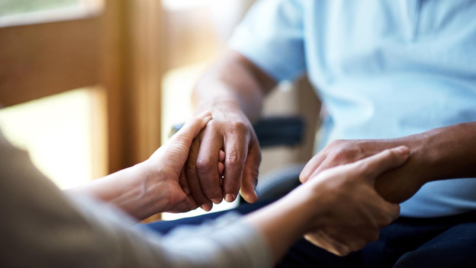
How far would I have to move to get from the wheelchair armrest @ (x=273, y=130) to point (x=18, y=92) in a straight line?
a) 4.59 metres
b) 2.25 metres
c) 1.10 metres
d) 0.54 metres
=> d) 0.54 metres
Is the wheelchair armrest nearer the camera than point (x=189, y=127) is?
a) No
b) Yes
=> a) No
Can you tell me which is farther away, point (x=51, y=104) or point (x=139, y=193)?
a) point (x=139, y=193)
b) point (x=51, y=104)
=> b) point (x=51, y=104)
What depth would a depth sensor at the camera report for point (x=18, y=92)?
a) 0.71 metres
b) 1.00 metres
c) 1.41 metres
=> c) 1.41 metres
